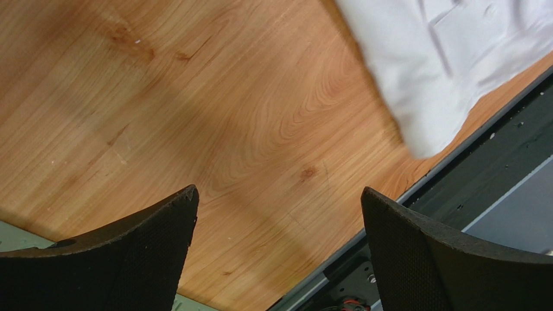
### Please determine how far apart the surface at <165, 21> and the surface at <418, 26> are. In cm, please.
19.3 cm

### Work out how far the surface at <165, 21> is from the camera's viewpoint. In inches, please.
6.6 in

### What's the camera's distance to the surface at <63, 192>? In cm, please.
19.3 cm

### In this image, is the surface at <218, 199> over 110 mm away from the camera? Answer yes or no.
Yes

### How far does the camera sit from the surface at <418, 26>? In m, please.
0.226 m

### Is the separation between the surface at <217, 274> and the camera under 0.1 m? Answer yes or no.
No

